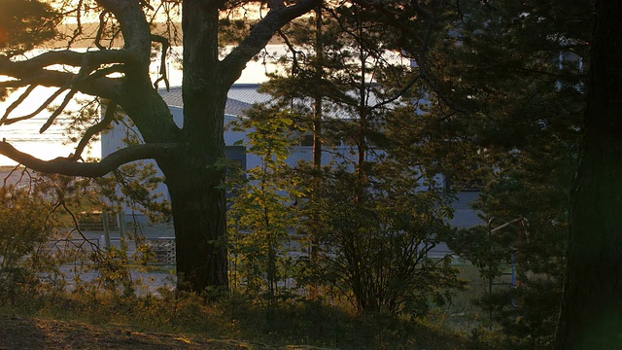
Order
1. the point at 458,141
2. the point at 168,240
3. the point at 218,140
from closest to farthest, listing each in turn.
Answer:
the point at 218,140 < the point at 458,141 < the point at 168,240

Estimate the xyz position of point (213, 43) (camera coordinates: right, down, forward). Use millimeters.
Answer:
(-1516, -2044, 11117)

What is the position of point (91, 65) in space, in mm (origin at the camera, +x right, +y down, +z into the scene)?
(-3043, -1518, 9945)

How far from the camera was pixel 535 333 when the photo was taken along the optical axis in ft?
34.3

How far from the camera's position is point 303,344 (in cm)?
768

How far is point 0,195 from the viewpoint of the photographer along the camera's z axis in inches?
546

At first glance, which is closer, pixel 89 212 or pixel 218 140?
pixel 218 140

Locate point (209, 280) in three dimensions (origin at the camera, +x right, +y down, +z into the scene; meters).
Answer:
(-1.53, 1.59, 10.81)

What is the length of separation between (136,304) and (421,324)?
14.3ft

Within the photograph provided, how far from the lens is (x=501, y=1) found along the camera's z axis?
11.8m

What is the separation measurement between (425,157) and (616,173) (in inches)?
447

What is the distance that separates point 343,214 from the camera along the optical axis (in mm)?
9609

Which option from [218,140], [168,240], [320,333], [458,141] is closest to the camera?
[320,333]

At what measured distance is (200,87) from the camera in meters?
10.8

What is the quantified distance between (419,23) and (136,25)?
6568 millimetres

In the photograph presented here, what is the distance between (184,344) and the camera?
660 centimetres

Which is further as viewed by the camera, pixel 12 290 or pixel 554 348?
pixel 12 290

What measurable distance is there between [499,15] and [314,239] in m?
5.08

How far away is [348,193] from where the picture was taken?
49.7 feet

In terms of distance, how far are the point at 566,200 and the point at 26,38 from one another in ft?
31.4

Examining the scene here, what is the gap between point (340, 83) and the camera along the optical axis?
60.7 ft

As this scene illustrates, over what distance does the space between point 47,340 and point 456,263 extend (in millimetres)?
24710

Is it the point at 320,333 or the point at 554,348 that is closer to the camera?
the point at 554,348
